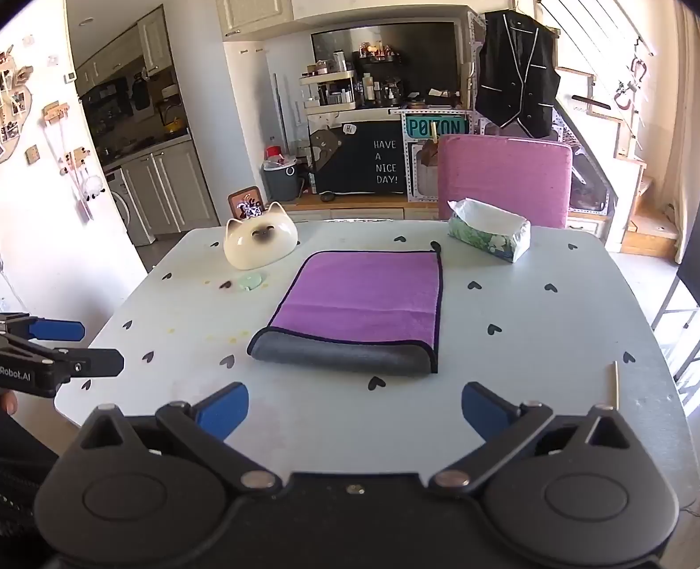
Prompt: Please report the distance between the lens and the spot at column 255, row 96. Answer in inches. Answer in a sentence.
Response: Along the camera's viewing axis, the spot at column 255, row 96 is 77.2in out.

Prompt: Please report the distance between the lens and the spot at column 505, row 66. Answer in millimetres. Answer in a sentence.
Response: The spot at column 505, row 66 sits 1276mm from the camera.

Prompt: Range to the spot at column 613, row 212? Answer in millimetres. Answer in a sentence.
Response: The z-distance from the camera to the spot at column 613, row 212 is 1626mm.

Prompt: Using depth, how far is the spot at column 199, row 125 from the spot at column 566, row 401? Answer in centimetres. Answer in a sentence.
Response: The straight-line distance between the spot at column 199, row 125 and the spot at column 566, row 401 is 241.8cm.

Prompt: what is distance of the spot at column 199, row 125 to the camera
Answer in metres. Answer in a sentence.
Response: The spot at column 199, row 125 appears at a camera distance of 1.921m.

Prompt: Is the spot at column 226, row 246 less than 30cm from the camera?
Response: no

